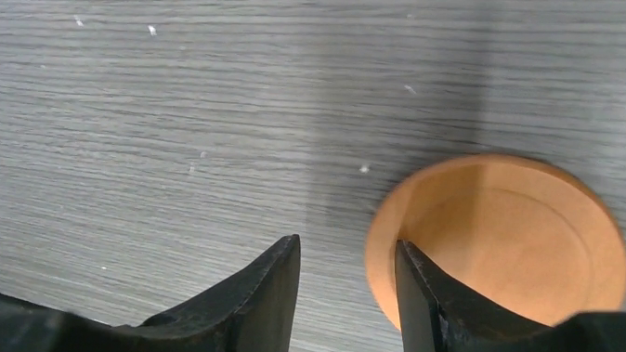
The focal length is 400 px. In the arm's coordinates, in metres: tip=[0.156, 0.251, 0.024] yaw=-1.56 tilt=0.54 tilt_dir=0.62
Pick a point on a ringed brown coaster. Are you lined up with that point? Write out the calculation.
Ringed brown coaster: pixel (502, 216)
Where the gripper would land: (356, 231)
Offset right in the picture ≈ 0.052 m
Offset up in the picture ≈ 0.018 m
Picture right, in the arm's axes = (cos(yaw), sin(yaw)) = (cos(-1.56), sin(-1.56)) = (0.011, -1.000)
Picture up, in the arm's axes = (-sin(yaw), cos(yaw)) = (1.000, 0.011)
Move = offset right · picture right + offset up · picture up = 0.052 · (0.011, -1.000) + 0.018 · (1.000, 0.011) = (0.019, -0.052) m
New position = tip + move = (0.156, 0.251) + (0.019, -0.052) = (0.175, 0.199) m
Distance to move = √(0.019² + (-0.052)²) = 0.055 m
Lined up (within 0.02 m)? 0.055 ≥ 0.02, so no
